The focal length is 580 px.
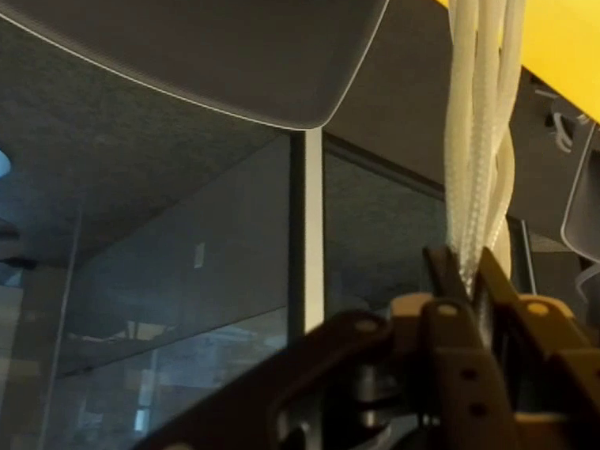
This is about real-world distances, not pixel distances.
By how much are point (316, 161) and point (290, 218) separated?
12.76 inches

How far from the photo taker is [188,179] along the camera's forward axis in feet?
11.45

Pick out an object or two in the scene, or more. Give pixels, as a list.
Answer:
- white ropes [478,156]

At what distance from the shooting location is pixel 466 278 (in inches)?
6.10

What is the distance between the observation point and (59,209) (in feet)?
12.62

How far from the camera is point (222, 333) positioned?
3.10 m

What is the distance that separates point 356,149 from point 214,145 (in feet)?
2.48

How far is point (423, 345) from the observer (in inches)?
4.14

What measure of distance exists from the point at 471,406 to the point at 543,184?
3.71 metres

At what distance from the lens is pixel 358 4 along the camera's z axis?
0.71 metres

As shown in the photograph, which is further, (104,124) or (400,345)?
(104,124)

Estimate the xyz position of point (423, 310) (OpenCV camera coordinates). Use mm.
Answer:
(27, 19, 125)

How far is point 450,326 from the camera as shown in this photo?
0.12m

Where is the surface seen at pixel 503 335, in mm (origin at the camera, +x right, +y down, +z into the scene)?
(49, 27, 138)

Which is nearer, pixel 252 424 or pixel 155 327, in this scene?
pixel 252 424

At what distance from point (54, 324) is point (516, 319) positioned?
16.565ft

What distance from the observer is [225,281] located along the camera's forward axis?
3.19 m
